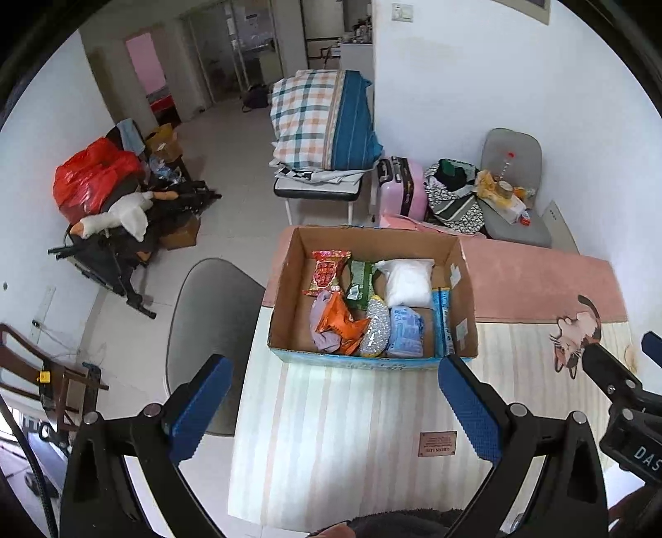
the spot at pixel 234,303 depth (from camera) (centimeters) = 55.0
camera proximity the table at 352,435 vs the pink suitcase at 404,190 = table
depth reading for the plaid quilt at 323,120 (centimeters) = 102.1
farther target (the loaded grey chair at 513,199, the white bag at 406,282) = loaded grey chair
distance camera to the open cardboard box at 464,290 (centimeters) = 43.7
